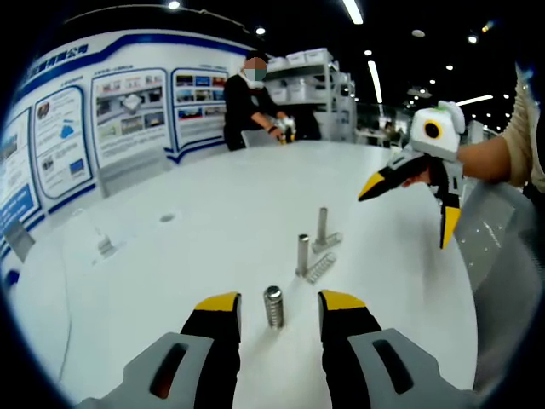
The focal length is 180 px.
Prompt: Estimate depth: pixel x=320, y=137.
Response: Approx. 222.0 cm.

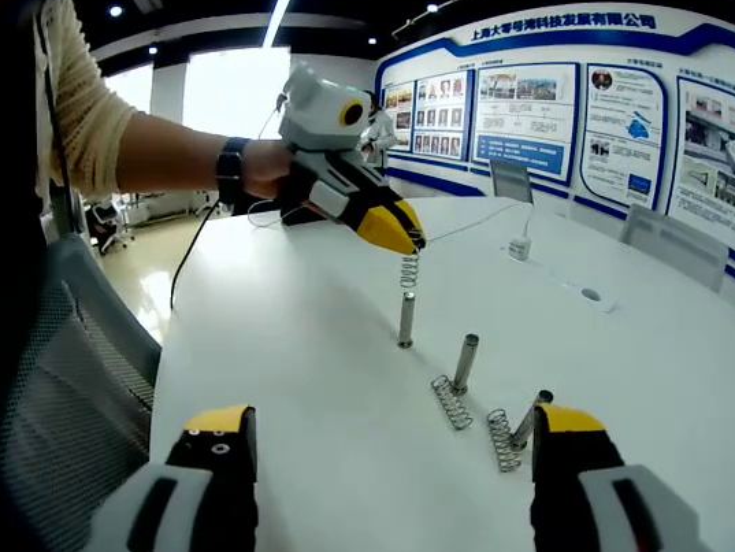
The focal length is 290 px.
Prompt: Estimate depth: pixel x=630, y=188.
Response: Approx. 128.7 cm.

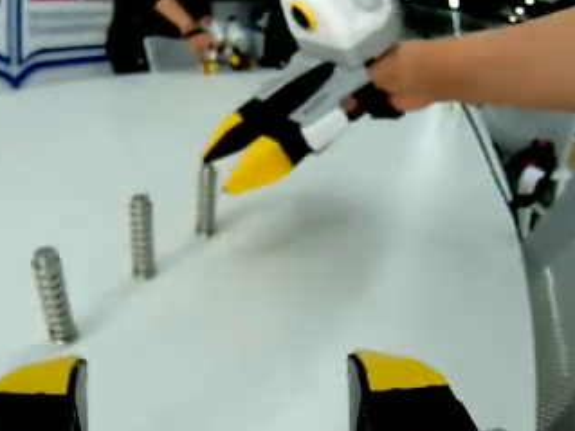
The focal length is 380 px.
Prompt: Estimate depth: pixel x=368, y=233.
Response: Approx. 34.0 cm.

